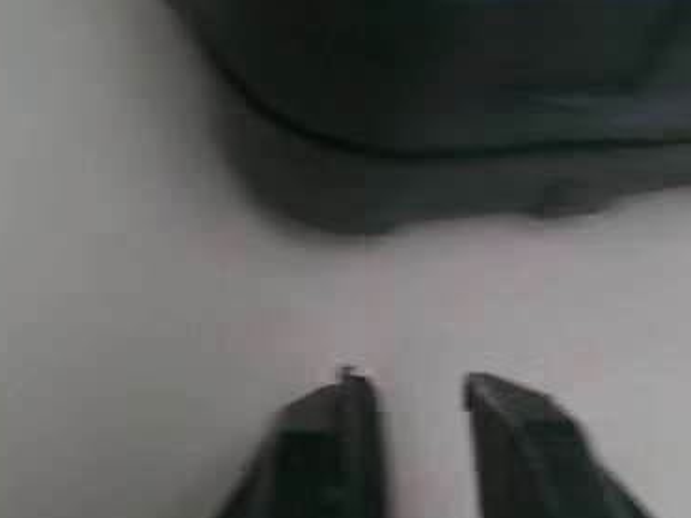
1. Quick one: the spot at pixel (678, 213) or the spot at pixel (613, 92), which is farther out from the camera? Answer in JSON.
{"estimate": "spot at pixel (678, 213)"}
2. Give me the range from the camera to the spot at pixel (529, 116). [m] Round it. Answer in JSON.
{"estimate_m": 0.10}
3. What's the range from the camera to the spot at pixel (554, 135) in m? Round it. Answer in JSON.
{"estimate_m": 0.11}
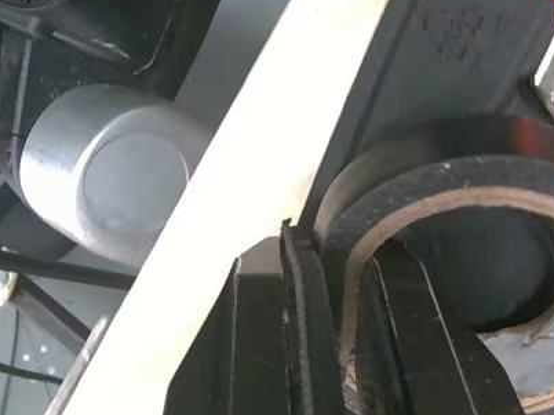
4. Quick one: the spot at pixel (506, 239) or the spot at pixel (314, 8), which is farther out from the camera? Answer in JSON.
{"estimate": "spot at pixel (314, 8)"}
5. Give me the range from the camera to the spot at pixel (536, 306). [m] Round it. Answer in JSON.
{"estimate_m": 0.10}
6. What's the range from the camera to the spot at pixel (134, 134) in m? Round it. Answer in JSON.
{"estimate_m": 0.25}
